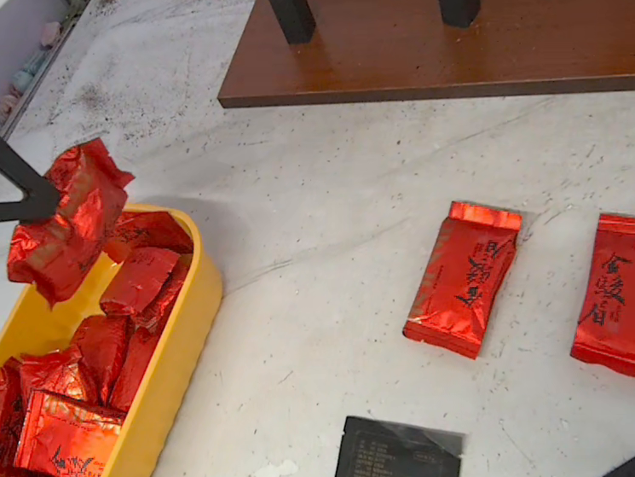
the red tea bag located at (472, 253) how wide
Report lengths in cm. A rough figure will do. Close to 5 centimeters.
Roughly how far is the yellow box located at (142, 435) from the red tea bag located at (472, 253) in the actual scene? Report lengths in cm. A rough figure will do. Estimated: 26 centimeters.
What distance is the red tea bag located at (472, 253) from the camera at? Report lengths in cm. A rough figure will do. Its depth is about 41 centimeters.
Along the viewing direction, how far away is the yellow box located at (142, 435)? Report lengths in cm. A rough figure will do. It's 40 centimeters away.
